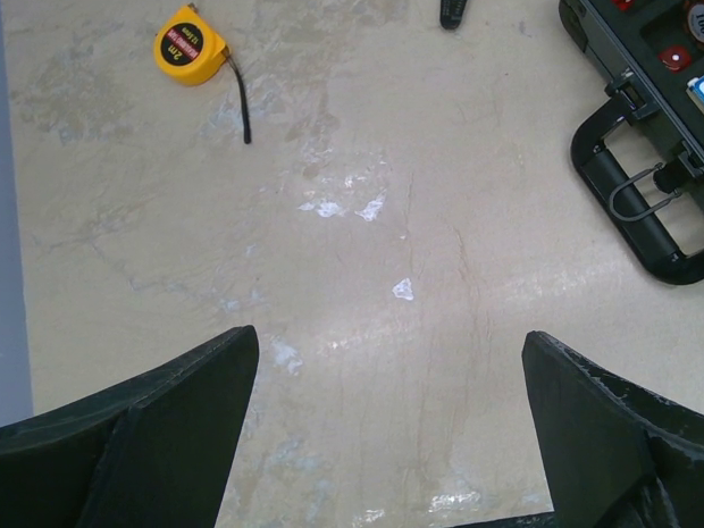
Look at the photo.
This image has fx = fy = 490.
Q1. Would the hand remain short of the handle at pixel (679, 269) following a 0.06 metres forward move along its axis?
A1. Yes.

Q2. what's the side-to-side gap from the fingers to the handle at pixel (679, 269)
[metres]
A2. I'd say 0.192 metres right.

